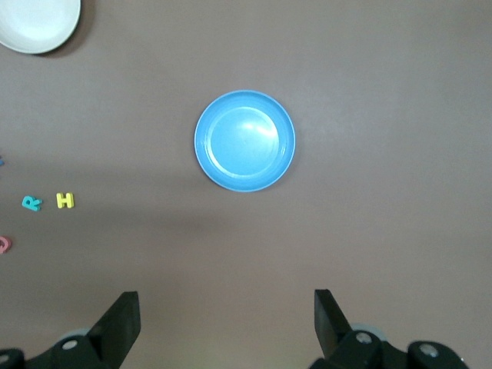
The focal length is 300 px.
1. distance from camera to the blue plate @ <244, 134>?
Roughly 60.0 centimetres.
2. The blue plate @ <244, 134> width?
It measures about 19.8 centimetres.
